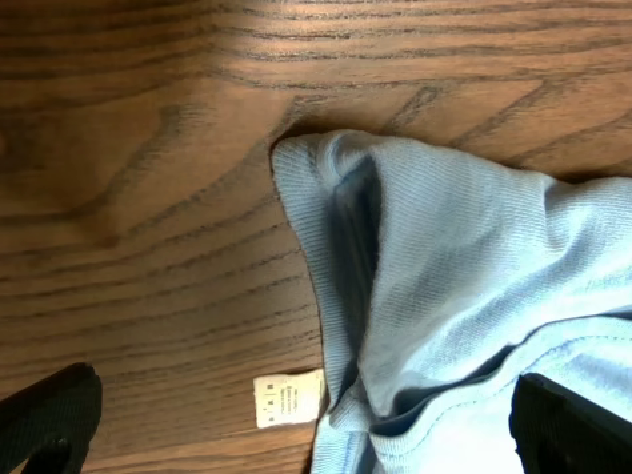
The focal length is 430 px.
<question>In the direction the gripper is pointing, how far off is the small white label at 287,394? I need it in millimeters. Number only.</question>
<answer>43</answer>
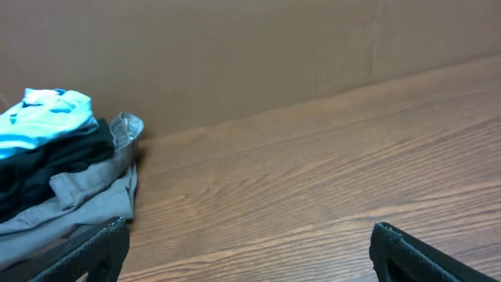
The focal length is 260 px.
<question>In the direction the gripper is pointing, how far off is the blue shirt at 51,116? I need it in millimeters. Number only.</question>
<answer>263</answer>
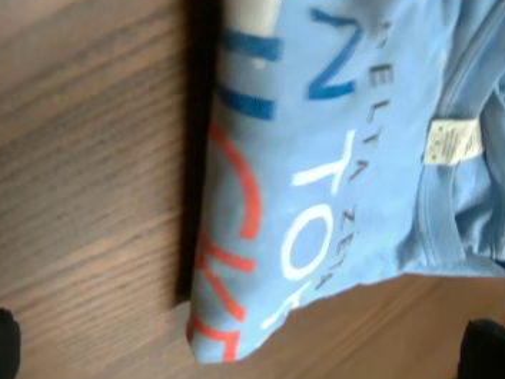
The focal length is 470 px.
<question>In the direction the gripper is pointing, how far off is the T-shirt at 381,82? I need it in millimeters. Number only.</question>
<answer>134</answer>
